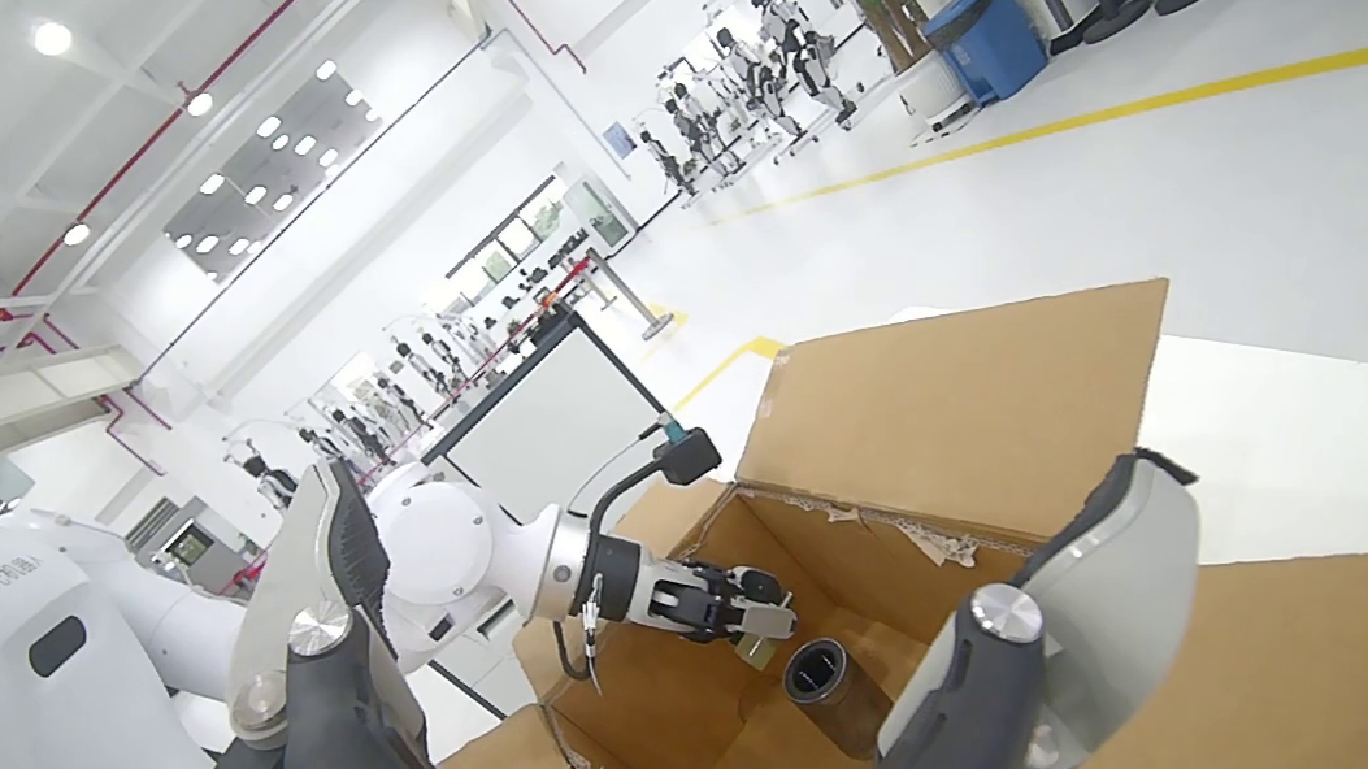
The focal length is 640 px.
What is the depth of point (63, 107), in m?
4.259
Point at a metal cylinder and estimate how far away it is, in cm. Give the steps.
Position in the image: (826, 681)
Opposite edges: (815, 724), (867, 671)
Size in pixels = √((867 - 815)² + (724 - 671)²) = 74 px
Actual size ≈ 4.9 cm
Distance = focal length × actual size / size in pixels = 640 × 4.9 / 74 = 42.4 cm
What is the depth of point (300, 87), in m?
5.691
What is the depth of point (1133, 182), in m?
1.933
